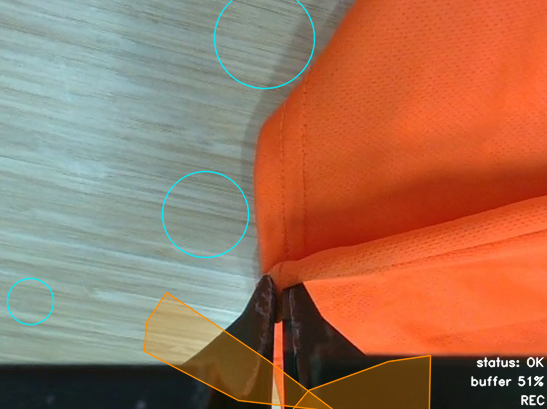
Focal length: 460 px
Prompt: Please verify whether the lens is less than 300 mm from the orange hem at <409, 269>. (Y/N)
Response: Y

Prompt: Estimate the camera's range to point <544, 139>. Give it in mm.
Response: 153 mm

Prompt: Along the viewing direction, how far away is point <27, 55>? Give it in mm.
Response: 142 mm

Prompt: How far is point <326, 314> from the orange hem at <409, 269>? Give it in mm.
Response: 35 mm

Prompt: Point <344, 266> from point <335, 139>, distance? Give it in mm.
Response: 43 mm

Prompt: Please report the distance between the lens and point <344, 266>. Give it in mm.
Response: 156 mm

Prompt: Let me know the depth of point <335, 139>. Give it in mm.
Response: 151 mm

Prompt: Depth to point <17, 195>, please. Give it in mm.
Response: 160 mm

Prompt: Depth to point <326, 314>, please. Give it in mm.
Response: 171 mm

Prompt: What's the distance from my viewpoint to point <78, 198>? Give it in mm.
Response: 161 mm

